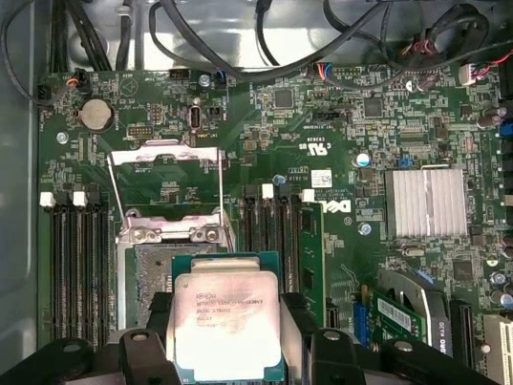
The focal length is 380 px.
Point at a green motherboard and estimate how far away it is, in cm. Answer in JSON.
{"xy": [309, 150], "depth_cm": 24.6}
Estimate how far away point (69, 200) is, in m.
0.23
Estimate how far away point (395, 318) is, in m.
0.19
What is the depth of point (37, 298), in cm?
24.2
